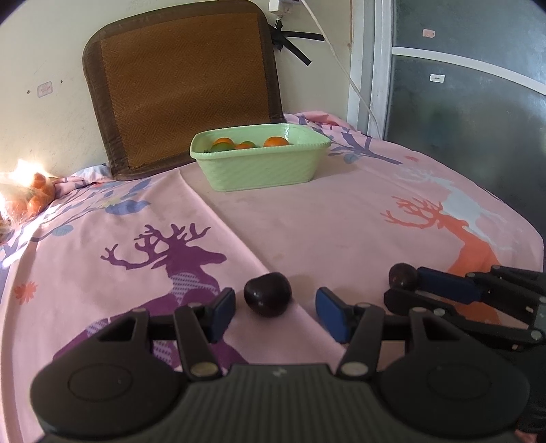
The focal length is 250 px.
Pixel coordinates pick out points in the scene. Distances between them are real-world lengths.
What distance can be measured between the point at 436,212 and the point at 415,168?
15.1 centimetres

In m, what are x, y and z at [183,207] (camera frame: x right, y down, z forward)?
(-0.105, -0.030, 0.265)

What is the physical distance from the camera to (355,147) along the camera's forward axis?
1.531 feet

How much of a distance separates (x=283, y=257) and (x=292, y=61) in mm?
528

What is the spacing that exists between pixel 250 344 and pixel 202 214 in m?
0.153

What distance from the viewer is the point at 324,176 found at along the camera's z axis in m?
0.333

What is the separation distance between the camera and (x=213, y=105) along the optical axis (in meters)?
0.450

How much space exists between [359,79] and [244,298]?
0.677 m

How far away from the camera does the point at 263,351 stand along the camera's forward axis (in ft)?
0.439

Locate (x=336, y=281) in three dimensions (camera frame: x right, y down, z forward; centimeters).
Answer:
(4.1, 3.4, 17.8)

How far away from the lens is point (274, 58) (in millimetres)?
459

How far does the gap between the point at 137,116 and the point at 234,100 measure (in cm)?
19.8

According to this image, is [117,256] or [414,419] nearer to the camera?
[414,419]

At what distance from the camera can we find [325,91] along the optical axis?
0.596 metres

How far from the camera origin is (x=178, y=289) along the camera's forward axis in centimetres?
16.7

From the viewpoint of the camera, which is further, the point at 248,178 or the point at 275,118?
the point at 275,118

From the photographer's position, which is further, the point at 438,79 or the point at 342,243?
the point at 438,79

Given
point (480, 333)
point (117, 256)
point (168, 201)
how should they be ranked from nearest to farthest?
1. point (480, 333)
2. point (117, 256)
3. point (168, 201)

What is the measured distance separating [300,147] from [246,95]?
0.297 meters

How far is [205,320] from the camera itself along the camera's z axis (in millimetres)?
98

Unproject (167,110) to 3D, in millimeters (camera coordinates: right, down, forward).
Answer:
(-211, -235, 408)

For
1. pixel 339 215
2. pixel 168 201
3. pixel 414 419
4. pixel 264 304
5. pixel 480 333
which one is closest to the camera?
pixel 414 419

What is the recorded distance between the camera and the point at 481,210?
10.86 inches
